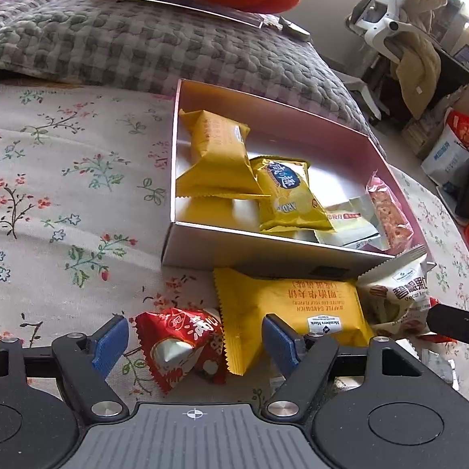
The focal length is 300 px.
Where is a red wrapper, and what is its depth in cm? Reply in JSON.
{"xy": [180, 342], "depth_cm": 14.0}
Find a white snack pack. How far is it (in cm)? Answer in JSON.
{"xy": [393, 290], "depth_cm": 18.0}
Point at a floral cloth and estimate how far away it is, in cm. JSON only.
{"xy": [26, 225], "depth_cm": 18.6}
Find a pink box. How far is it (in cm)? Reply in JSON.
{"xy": [344, 158], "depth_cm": 34.1}
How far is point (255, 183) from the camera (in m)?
0.225
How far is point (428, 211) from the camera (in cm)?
37.7
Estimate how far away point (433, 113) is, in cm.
122.9
